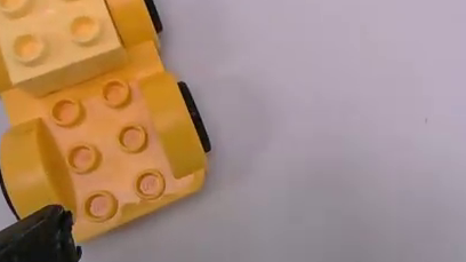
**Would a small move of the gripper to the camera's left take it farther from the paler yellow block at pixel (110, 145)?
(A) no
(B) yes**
A

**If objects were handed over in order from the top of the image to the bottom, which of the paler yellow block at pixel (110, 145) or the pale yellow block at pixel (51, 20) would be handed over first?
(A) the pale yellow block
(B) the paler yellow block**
A

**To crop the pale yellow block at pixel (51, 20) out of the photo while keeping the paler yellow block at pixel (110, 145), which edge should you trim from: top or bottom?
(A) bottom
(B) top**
B

